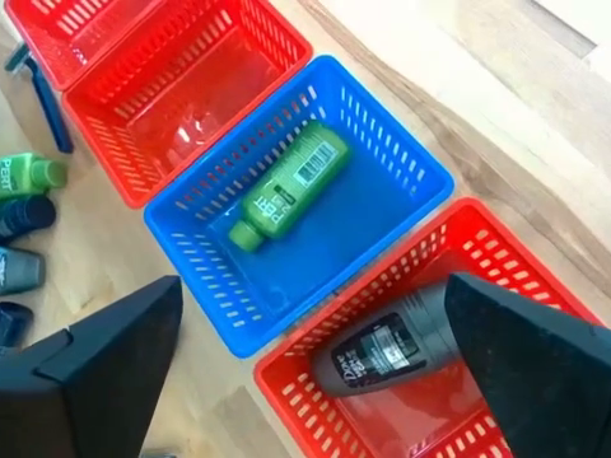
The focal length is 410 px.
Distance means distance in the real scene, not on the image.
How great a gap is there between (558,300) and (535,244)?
0.061 metres

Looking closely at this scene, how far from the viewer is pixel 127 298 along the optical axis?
87mm

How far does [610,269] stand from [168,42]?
331 mm

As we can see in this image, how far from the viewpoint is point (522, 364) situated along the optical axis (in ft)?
0.264

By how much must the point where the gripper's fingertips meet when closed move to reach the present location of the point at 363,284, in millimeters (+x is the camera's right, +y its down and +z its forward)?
(25, 11, 111)

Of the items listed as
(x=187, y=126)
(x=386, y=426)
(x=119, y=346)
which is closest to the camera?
(x=119, y=346)

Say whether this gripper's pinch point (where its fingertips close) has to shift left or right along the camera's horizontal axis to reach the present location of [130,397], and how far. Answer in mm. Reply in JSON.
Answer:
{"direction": "left", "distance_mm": 38}

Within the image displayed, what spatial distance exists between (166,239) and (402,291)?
15.2cm

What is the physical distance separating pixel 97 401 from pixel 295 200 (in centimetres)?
21.1

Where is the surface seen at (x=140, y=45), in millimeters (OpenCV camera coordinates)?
(-120, -134, 293)

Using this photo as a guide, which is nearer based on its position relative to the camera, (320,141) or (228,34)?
(320,141)

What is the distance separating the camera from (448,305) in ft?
0.355

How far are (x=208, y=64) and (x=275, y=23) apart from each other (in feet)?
0.279

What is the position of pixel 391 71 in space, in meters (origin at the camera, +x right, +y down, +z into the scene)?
(0.061, -0.113, 0.299)

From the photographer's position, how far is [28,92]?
0.368 meters

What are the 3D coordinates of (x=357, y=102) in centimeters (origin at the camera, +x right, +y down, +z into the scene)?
(3.1, -7.6, 25.1)

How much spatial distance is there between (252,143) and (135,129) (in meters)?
0.126

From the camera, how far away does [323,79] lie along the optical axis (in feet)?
0.850

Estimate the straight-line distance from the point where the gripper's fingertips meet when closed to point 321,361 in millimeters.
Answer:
154

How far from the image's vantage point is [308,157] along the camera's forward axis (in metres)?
0.268

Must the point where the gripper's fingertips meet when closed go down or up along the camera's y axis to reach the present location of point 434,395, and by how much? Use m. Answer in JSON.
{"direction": "down", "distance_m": 0.084}

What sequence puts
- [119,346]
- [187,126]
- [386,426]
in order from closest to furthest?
[119,346]
[386,426]
[187,126]

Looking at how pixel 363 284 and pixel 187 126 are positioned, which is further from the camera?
pixel 187 126

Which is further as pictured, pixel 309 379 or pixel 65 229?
pixel 65 229

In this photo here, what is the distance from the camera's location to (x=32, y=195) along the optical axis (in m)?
0.325

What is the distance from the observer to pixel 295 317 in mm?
227

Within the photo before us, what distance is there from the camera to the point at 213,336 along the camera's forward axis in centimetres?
29.3
